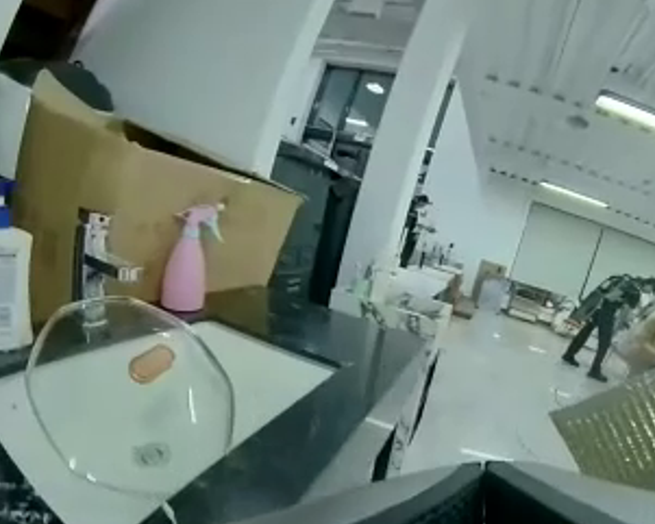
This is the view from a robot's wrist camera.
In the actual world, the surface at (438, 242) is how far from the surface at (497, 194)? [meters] 1.11 m.
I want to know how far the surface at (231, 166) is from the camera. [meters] 0.82 m.
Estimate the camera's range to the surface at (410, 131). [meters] 1.77 m.
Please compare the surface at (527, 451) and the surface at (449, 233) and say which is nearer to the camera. The surface at (527, 451).
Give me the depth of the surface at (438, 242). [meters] 4.62 m.
